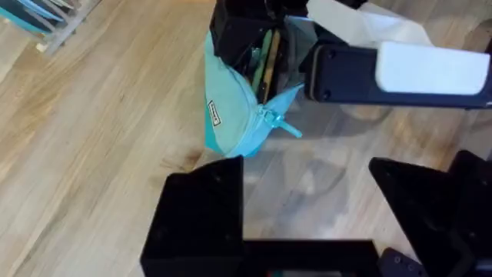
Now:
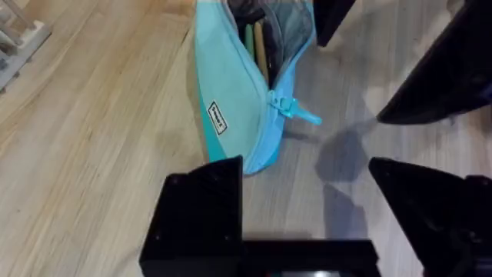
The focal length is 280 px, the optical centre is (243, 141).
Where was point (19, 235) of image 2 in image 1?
[67, 160]
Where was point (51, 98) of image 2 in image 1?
[97, 59]
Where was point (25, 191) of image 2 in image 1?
[73, 130]
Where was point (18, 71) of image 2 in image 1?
[75, 29]
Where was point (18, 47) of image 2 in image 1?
[77, 9]
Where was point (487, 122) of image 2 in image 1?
[444, 167]
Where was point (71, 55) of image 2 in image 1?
[117, 23]
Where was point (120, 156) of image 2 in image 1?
[141, 120]
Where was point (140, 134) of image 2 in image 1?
[158, 106]
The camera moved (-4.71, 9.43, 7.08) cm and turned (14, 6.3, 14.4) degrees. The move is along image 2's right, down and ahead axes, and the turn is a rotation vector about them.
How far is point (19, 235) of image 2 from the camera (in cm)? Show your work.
Match in image 1: (67, 160)
Lens distortion: small
With the camera's turn undone = (67, 160) rotated by (-14, -6.3, -14.4) degrees = (27, 291)
Disparity in y = 291 - 235 = 56 px
Pixels from centre = 291 - 141 = 150 px
Depth = (focal length * move down - pixels from centre * move ahead) / disparity = (280 * 9.43 - 150 * 7.08) / 56 = (2640.4 - 1062) / 56 = 1578.4 / 56 = 28.2 cm
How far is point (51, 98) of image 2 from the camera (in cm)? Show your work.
Match in image 1: (97, 59)
Lens distortion: small
With the camera's turn undone = (97, 59) rotated by (-14, -6.3, -14.4) degrees = (52, 170)
Disparity in y = 170 - 98 = 72 px
Pixels from centre = 170 - 141 = 29 px
Depth = (focal length * move down - pixels from centre * move ahead) / disparity = (280 * 9.43 - 29 * 7.08) / 72 = (2640.4 - 205.32) / 72 = 2435.08 / 72 = 33.8 cm
